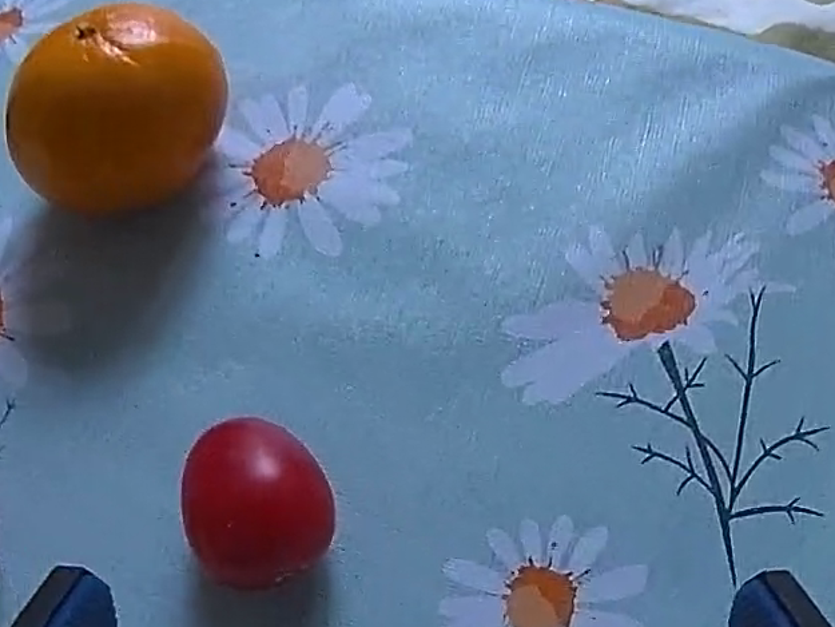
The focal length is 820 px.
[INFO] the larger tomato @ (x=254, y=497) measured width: 0.029 meters
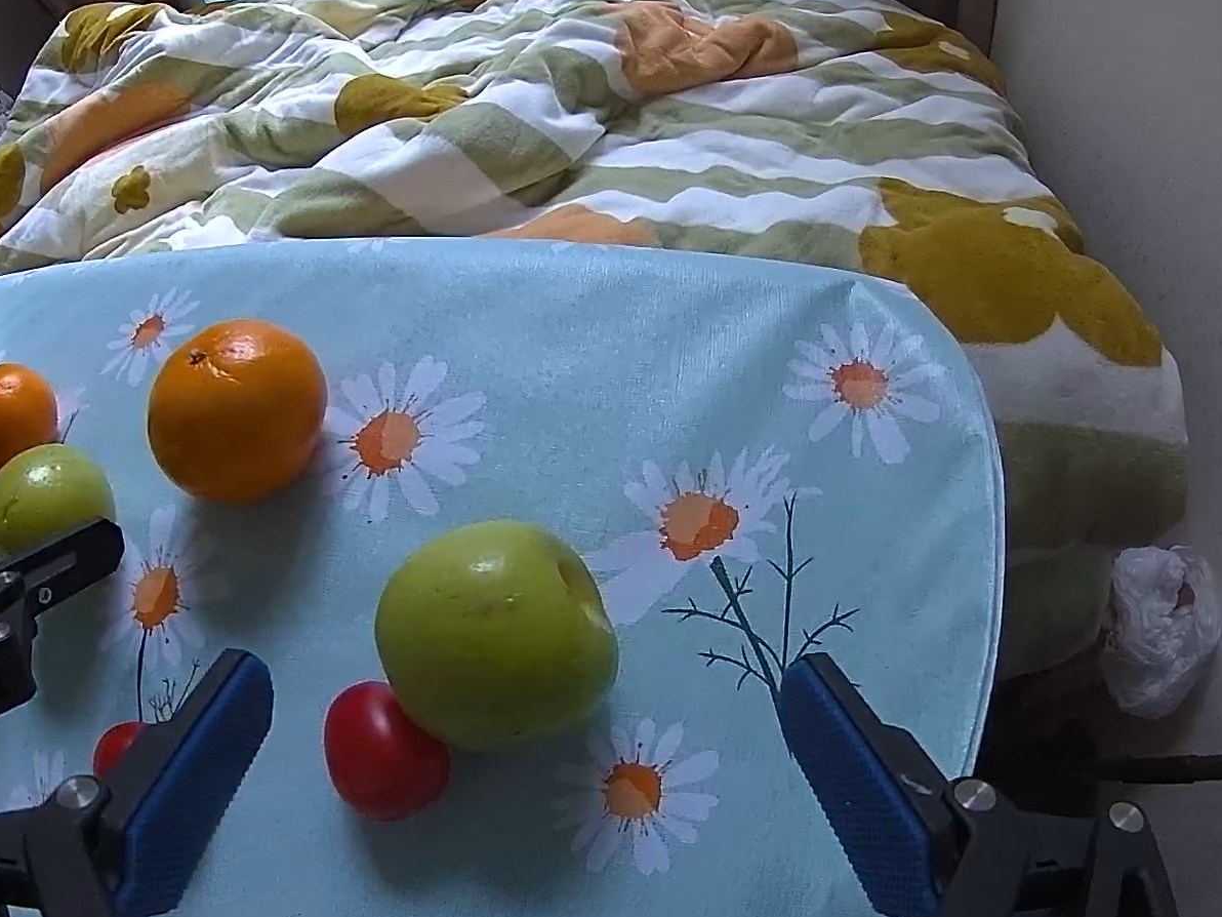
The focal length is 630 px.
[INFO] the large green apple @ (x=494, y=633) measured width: 0.049 meters
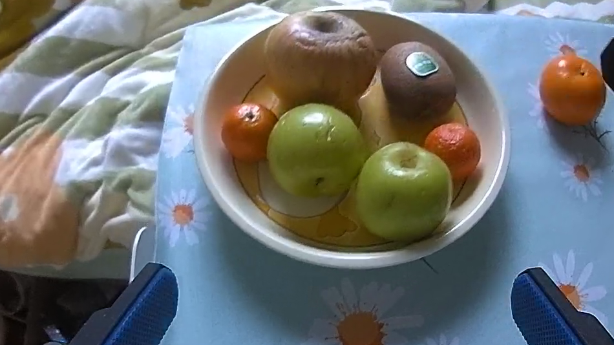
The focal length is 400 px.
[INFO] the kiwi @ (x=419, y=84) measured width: 0.048 meters
